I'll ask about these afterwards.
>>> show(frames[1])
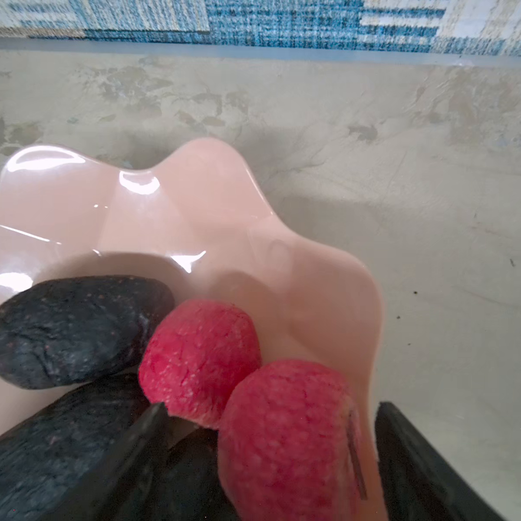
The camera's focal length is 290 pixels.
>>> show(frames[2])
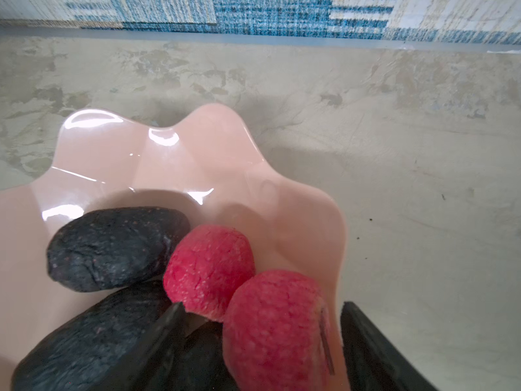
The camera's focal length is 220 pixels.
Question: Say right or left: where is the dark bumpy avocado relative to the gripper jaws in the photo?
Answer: Left

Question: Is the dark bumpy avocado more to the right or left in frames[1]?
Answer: Left

